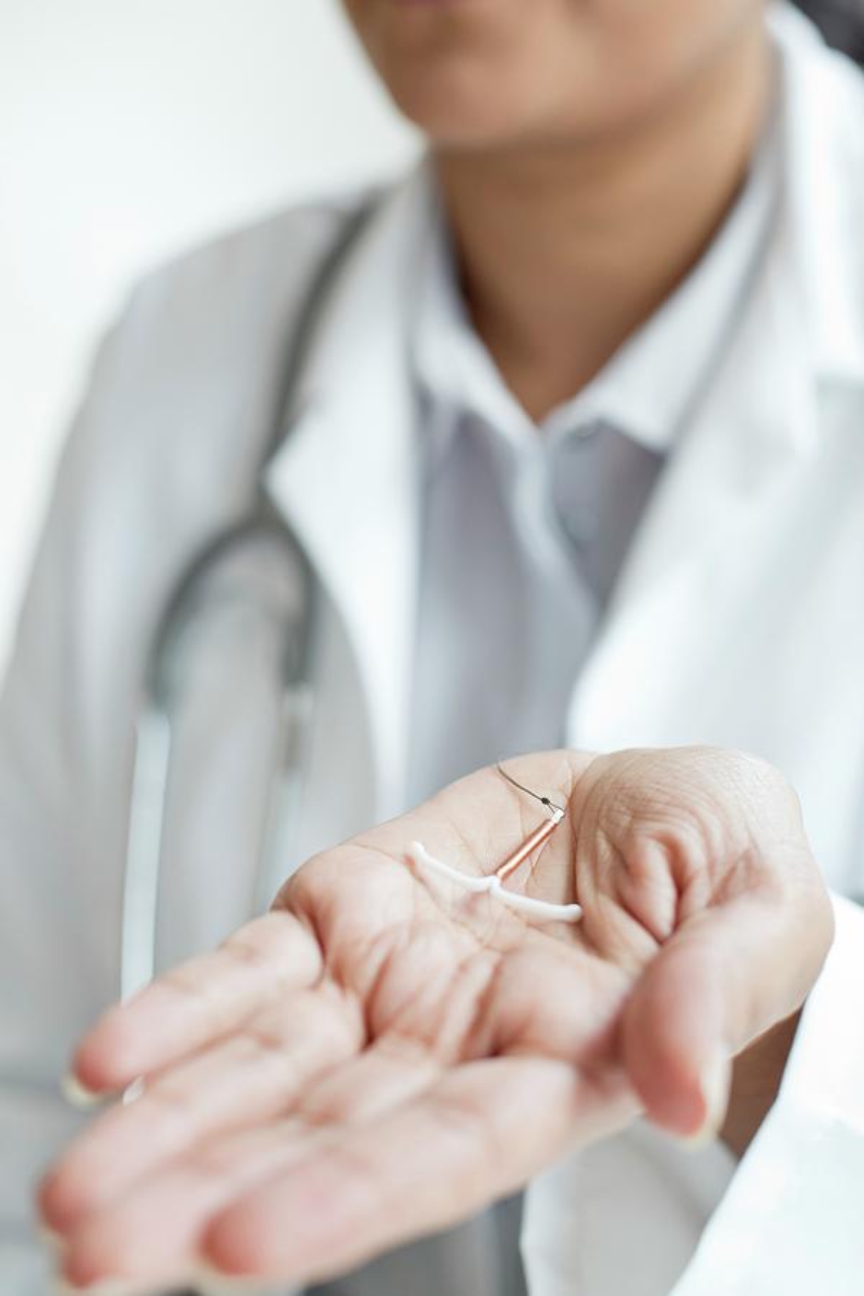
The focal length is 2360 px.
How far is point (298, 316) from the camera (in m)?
0.98
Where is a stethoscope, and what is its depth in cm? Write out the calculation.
Pixel: (177, 657)
Endpoints: (126, 997), (367, 202)
Size in the image = √((367 - 126)² + (997 - 202)²) = 831 px
Real size ≈ 32.0 cm
Depth = focal length · real size / size in the image = 2360 · 32.0 / 831 = 90.9 cm
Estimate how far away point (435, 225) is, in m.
0.97
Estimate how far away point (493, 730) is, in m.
0.89
